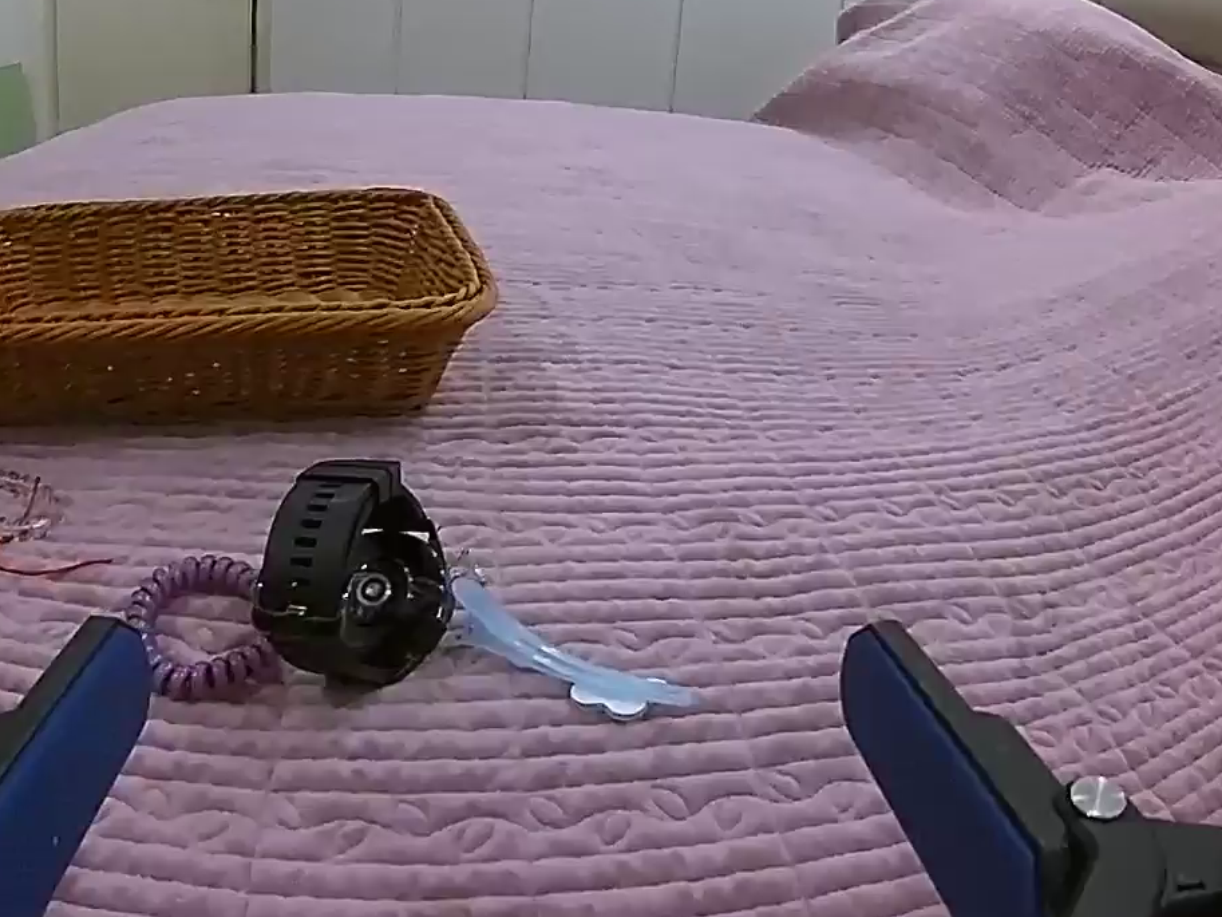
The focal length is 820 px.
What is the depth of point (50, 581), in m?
0.241
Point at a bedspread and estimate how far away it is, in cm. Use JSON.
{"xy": [1029, 347], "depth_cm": 46.6}
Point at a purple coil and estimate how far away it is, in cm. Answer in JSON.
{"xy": [205, 576], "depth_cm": 25.0}
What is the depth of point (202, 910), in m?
0.148
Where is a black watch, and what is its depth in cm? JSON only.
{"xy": [354, 600], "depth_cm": 20.5}
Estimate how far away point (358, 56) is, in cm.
208.3
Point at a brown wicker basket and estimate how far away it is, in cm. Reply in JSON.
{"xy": [226, 275], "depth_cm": 45.3}
